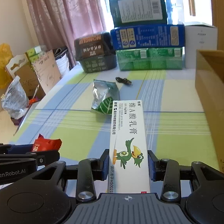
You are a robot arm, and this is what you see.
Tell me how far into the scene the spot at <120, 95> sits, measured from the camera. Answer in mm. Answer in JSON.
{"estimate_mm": 469}
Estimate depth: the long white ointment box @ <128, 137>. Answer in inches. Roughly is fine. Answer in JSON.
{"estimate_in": 5}
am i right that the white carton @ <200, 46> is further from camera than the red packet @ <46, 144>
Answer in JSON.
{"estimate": true}
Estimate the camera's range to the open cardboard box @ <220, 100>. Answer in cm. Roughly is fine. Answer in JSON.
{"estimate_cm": 21}
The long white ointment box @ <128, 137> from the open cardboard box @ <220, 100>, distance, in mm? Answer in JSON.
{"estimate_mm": 193}
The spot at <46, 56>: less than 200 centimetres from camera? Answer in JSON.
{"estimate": true}
